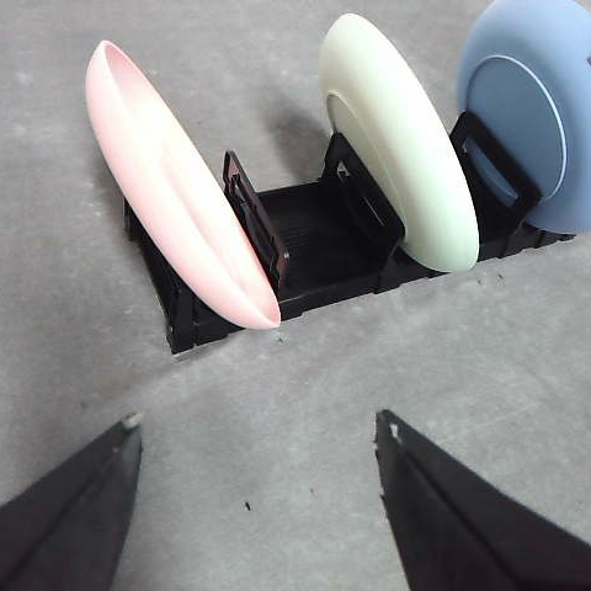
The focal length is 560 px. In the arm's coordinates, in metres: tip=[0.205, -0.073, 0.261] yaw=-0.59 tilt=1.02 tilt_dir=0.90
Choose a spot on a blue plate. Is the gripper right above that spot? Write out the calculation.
Blue plate: at (565, 120)
Going straight down, the gripper lands: below the image
Error right in the image ≈ 0.211 m
Error up in the image ≈ 0.263 m
Image right, in the arm's axes = (cos(yaw), sin(yaw)) = (cos(-0.59), sin(-0.59)) = (0.831, -0.556)
Image up, in the arm's axes = (-sin(yaw), cos(yaw)) = (0.556, 0.831)
Move = error right * image right + error up * image up = 0.211 * (0.831, -0.556) + 0.263 * (0.556, 0.831) = (0.322, 0.101) m
Goal = tip + move = (0.205, -0.073) + (0.322, 0.101) = (0.527, 0.028) m
Distance to move = sqrt(0.322^2 + 0.101^2) = 0.337 m
Lined up (within 0.02 m)? 0.337 >= 0.02, so no
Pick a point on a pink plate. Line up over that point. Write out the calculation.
Pink plate: at (174, 196)
Going straight down, the gripper lands: below the image
Error right in the image ≈ -0.033 m
Error up in the image ≈ 0.151 m
Image right, in the arm's axes = (cos(yaw), sin(yaw)) = (cos(-0.59), sin(-0.59)) = (0.831, -0.556)
Image up, in the arm's axes = (-sin(yaw), cos(yaw)) = (0.556, 0.831)
Move = error right * image right + error up * image up = -0.033 * (0.831, -0.556) + 0.151 * (0.556, 0.831) = (0.057, 0.144) m
Goal = tip + move = (0.205, -0.073) + (0.057, 0.144) = (0.262, 0.071) m
Distance to move = sqrt(0.057^2 + 0.144^2) = 0.155 m
Lined up before moving (within 0.02 m)? 0.155 >= 0.02, so no
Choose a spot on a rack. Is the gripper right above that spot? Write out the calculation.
Rack: at (325, 237)
Going straight down, the gripper lands: below the image
Error right in the image ≈ 0.084 m
Error up in the image ≈ 0.274 m
Image right, in the arm's axes = (cos(yaw), sin(yaw)) = (cos(-0.59), sin(-0.59)) = (0.831, -0.556)
Image up, in the arm's axes = (-sin(yaw), cos(yaw)) = (0.556, 0.831)
Move = error right * image right + error up * image up = 0.084 * (0.831, -0.556) + 0.274 * (0.556, 0.831) = (0.222, 0.181) m
Goal = tip + move = (0.205, -0.073) + (0.222, 0.181) = (0.427, 0.108) m
Distance to move = sqrt(0.222^2 + 0.181^2) = 0.286 m
Lined up (within 0.02 m)? 0.286 >= 0.02, so no
